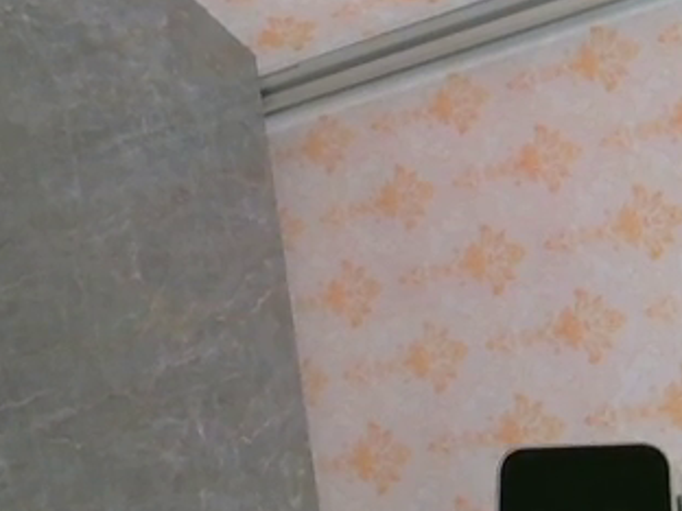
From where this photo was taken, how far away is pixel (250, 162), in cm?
68.8 cm.
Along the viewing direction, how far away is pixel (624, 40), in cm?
70.4 cm.
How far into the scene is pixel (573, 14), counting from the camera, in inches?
27.9 in.
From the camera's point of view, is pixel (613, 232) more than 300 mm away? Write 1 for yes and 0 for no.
1
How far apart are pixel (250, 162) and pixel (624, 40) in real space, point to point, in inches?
12.5 in.
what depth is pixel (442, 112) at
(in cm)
74.9 cm.
